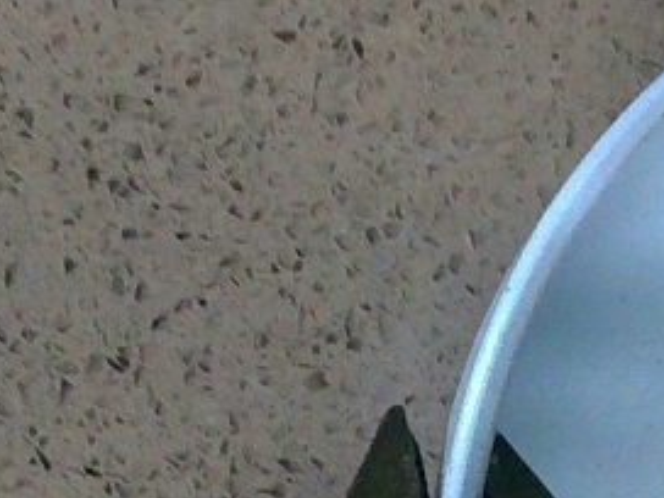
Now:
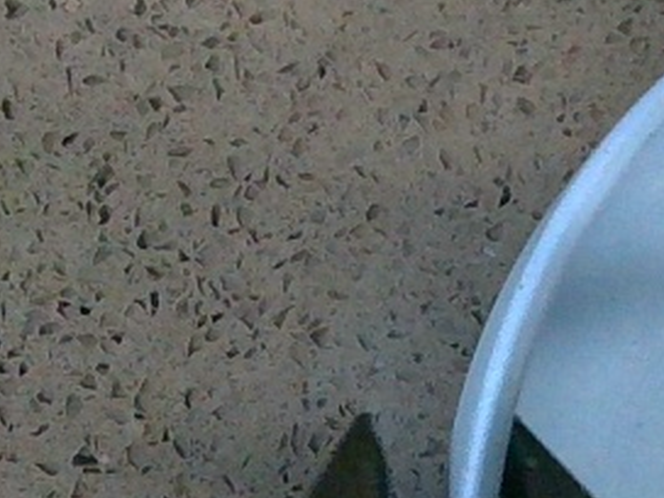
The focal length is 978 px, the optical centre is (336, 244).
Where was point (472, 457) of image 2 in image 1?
moved
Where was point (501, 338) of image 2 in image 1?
moved
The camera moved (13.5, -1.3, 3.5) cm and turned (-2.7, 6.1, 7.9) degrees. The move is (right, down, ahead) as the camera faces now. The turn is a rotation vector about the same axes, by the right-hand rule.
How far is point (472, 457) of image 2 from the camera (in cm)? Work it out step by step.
In image 1: it moved, so can't triangulate
Estimated depth ≈ 8.3 cm
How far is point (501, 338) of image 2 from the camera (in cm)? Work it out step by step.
In image 1: it moved, so can't triangulate
Estimated depth ≈ 8.5 cm
